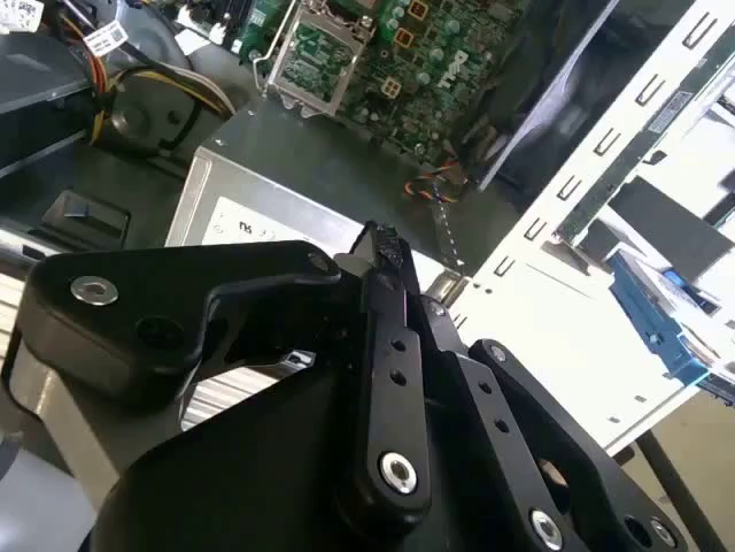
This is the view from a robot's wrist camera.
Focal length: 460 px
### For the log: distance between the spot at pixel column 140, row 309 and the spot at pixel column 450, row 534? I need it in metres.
Close to 0.059 m.

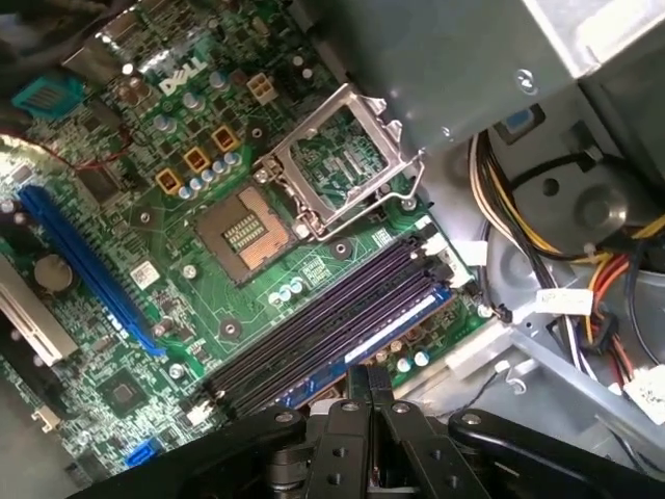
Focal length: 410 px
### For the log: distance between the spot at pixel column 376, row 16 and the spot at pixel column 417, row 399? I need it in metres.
Close to 0.203 m.

